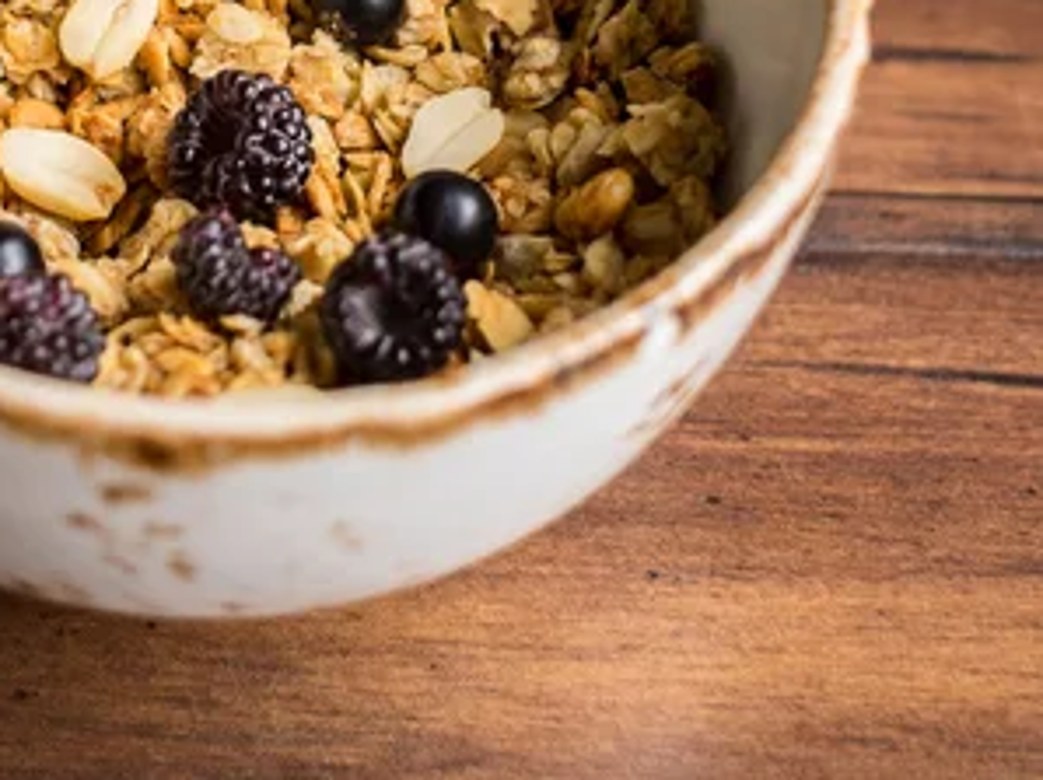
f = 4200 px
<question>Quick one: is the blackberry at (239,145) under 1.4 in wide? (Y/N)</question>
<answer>Y</answer>
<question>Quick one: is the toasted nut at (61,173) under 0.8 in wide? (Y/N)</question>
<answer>Y</answer>
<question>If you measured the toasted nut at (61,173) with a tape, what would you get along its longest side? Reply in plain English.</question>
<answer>I'd put the toasted nut at (61,173) at 0.6 in.</answer>
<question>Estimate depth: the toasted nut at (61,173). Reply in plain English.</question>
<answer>The depth is 18.6 in.</answer>
